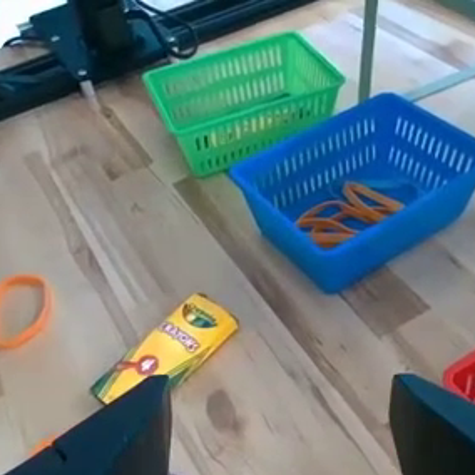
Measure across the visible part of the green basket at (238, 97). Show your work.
True size ≈ 15.6 cm
Edge pixels: (169, 129), (320, 53)
Size in the image = √((320 − 169)² + (129 − 53)²) = 169 px
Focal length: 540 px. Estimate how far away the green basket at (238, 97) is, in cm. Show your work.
Depth = focal length × true size / size in the image = 540 × 15.6 / 169 = 49.8 cm
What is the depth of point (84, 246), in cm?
43.9
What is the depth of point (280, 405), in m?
0.326
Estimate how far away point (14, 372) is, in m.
0.367
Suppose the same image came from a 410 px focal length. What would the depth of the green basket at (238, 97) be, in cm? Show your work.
Depth = focal length × true size / size in the image = 410 × 15.6 / 169 = 37.8 cm
